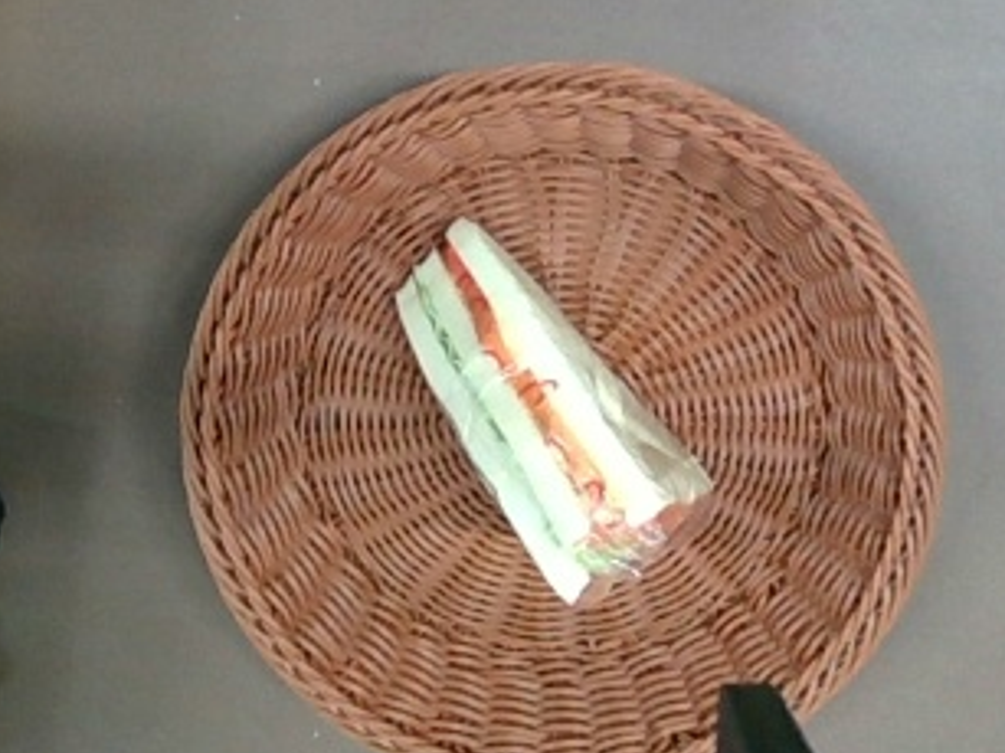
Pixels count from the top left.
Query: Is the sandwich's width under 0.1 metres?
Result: Yes
